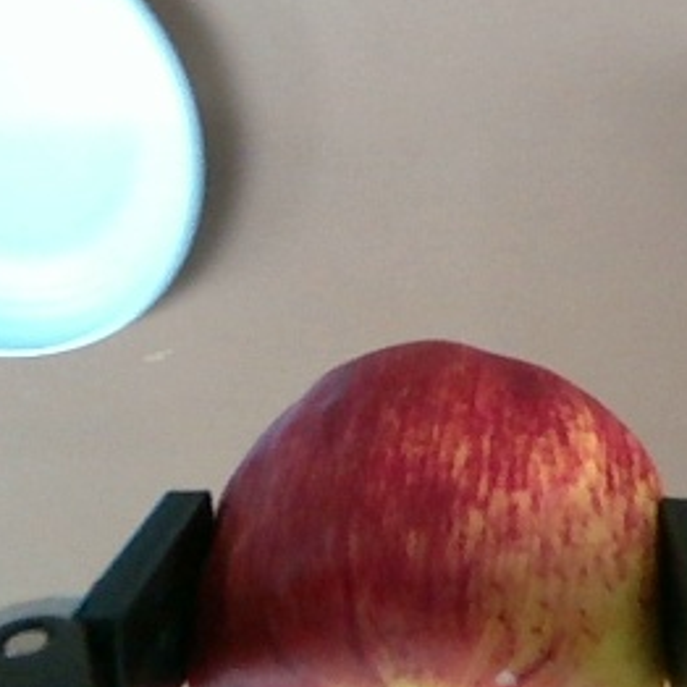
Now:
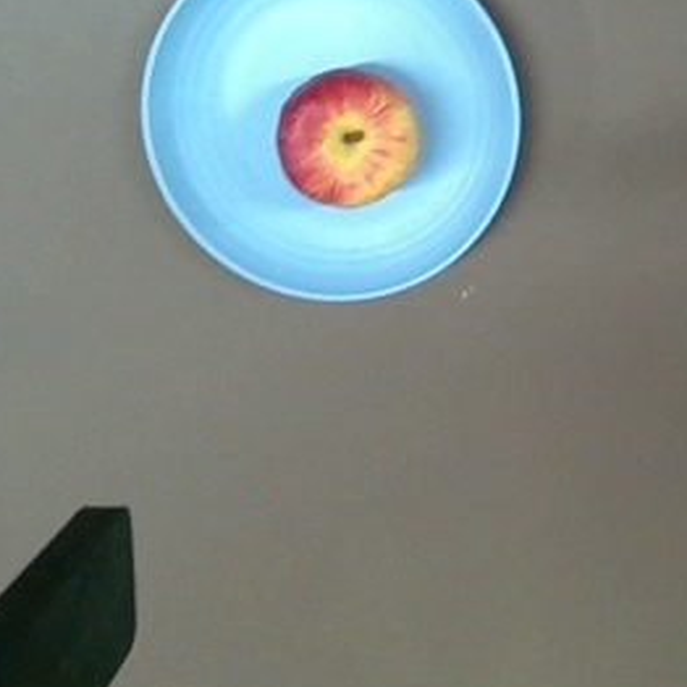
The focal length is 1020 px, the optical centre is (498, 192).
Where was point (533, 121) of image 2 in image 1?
[234, 157]
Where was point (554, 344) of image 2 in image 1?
[262, 438]
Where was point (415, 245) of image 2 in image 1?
[76, 304]
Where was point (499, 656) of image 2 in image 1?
out of view
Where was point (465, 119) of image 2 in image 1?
[138, 157]
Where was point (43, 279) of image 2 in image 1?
out of view
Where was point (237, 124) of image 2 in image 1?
out of view
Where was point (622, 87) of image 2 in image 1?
[355, 140]
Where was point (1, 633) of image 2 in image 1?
on the gripper
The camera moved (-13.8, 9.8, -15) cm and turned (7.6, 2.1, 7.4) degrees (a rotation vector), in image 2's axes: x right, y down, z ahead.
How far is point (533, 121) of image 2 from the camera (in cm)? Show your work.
Same point in image 1: (234, 157)
Lens distortion: small
Corrected for the turn = (234, 157) rotated by (-7.6, -2.1, -7.4) degrees = (198, 330)
Parallax in x = 198 - 533 = -335 px
Pixels from centre = 198 - 498 = -300 px
Depth = (focal length * move right - pixels from centre * move ahead) / parallax = (1020 * (-13.8) - (-300) * (-15)) / (-335) = (-14076 - 4500) / (-335) = -18576 / (-335) = 55.5 cm
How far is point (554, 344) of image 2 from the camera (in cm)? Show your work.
Same point in image 1: (262, 438)
Lens distortion: small
Corrected for the turn = (262, 438) rotated by (-7.6, -2.1, -7.4) degrees = (255, 622)
Parallax in x = 255 - 554 = -299 px
Pixels from centre = 255 - 498 = -243 px
Depth = (focal length * move right - pixels from centre * move ahead) / parallax = (1020 * (-13.8) - (-243) * (-15)) / (-299) = (-14076 - 3645) / (-299) = -17721 / (-299) = 59.3 cm
